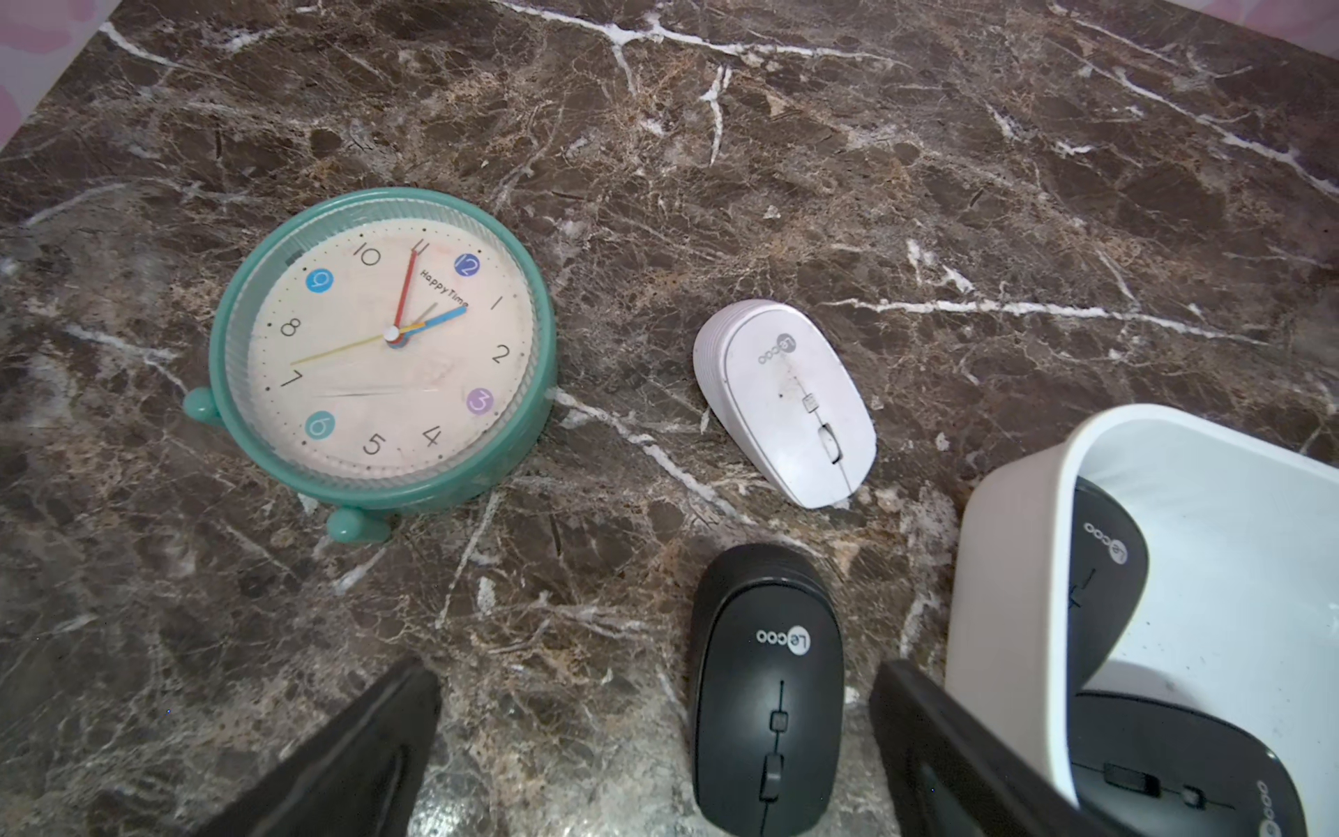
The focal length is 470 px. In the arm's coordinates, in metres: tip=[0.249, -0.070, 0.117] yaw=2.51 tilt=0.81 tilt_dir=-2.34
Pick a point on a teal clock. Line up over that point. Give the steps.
Teal clock: pixel (383, 341)
Where the gripper would land: (619, 635)
Offset right in the image ~ -0.098 m
Offset up in the image ~ 0.105 m
Image right, in the arm's axes = (cos(yaw), sin(yaw)) = (cos(2.51), sin(2.51)) = (-0.807, 0.590)
Image up, in the arm's axes = (-sin(yaw), cos(yaw)) = (-0.590, -0.807)
Move = offset right * image right + offset up * image up = -0.098 * (-0.807, 0.590) + 0.105 * (-0.590, -0.807) = (0.017, -0.143) m
Goal = tip + move = (0.249, -0.070) + (0.017, -0.143) = (0.266, -0.213) m
Length of the move = sqrt(0.017**2 + (-0.143)**2) = 0.144 m
Already lined up (within 0.02 m)? 0.144 >= 0.02, so no
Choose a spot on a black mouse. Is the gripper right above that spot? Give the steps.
Black mouse: pixel (764, 635)
Where the gripper would land: (619, 635)
Offset right in the image ~ 0.051 m
Offset up in the image ~ 0.003 m
Image right, in the arm's axes = (cos(yaw), sin(yaw)) = (cos(2.51), sin(2.51)) = (-0.807, 0.590)
Image up, in the arm's axes = (-sin(yaw), cos(yaw)) = (-0.590, -0.807)
Move = offset right * image right + offset up * image up = 0.051 * (-0.807, 0.590) + 0.003 * (-0.590, -0.807) = (-0.043, 0.028) m
Goal = tip + move = (0.249, -0.070) + (-0.043, 0.028) = (0.206, -0.042) m
Length of the move = sqrt((-0.043)**2 + 0.028**2) = 0.051 m
Lined up (within 0.02 m)? 0.051 >= 0.02, so no
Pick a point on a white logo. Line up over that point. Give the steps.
White logo: pixel (1118, 550)
Where the gripper would land: (619, 635)
Offset right in the image ~ 0.206 m
Offset up in the image ~ 0.030 m
Image right, in the arm's axes = (cos(yaw), sin(yaw)) = (cos(2.51), sin(2.51)) = (-0.807, 0.590)
Image up, in the arm's axes = (-sin(yaw), cos(yaw)) = (-0.590, -0.807)
Move = offset right * image right + offset up * image up = 0.206 * (-0.807, 0.590) + 0.030 * (-0.590, -0.807) = (-0.184, 0.097) m
Goal = tip + move = (0.249, -0.070) + (-0.184, 0.097) = (0.065, 0.027) m
Length of the move = sqrt((-0.184)**2 + 0.097**2) = 0.208 m
Already lined up (within 0.02 m)? 0.208 >= 0.02, so no
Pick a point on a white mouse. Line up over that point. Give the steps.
White mouse: pixel (783, 396)
Where the gripper would land: (619, 635)
Offset right in the image ~ 0.066 m
Offset up in the image ~ 0.091 m
Image right, in the arm's axes = (cos(yaw), sin(yaw)) = (cos(2.51), sin(2.51)) = (-0.807, 0.590)
Image up, in the arm's axes = (-sin(yaw), cos(yaw)) = (-0.590, -0.807)
Move = offset right * image right + offset up * image up = 0.066 * (-0.807, 0.590) + 0.091 * (-0.590, -0.807) = (-0.107, -0.034) m
Goal = tip + move = (0.249, -0.070) + (-0.107, -0.034) = (0.142, -0.104) m
Length of the move = sqrt((-0.107)**2 + (-0.034)**2) = 0.112 m
Already lined up (within 0.02 m)? 0.112 >= 0.02, so no
